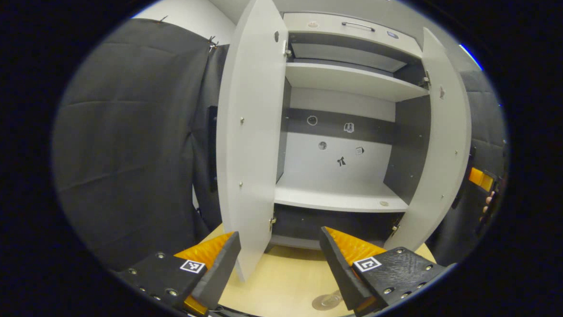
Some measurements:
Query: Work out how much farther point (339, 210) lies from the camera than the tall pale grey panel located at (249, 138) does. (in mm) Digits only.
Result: 202
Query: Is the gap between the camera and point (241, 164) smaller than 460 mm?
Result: Yes
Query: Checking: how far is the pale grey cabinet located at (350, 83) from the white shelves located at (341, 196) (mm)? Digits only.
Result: 472
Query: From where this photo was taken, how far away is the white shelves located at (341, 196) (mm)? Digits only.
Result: 508
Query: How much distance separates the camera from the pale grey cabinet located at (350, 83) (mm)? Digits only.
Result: 459
